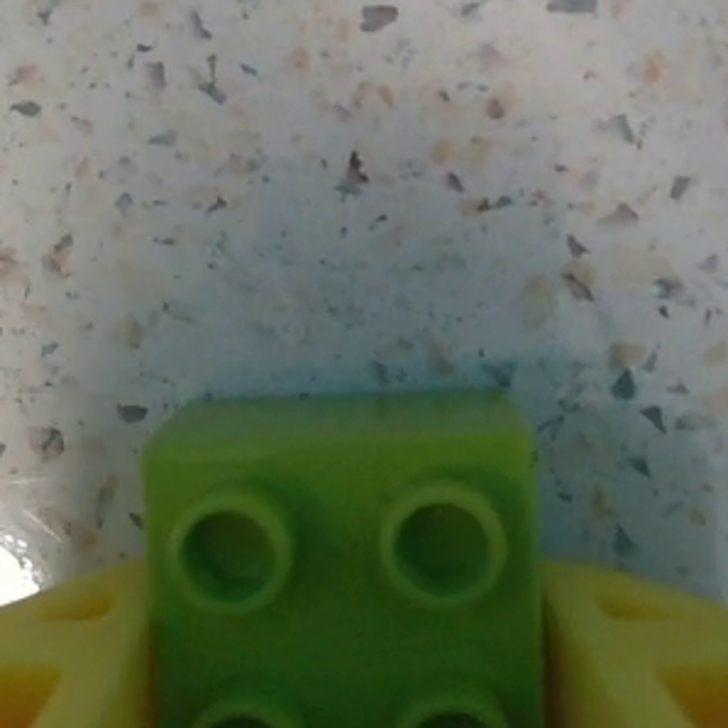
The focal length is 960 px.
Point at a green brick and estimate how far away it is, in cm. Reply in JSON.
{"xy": [348, 543], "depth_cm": 7.4}
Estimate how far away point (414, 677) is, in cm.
7.4
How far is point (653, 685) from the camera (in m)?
0.065
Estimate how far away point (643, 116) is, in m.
0.091
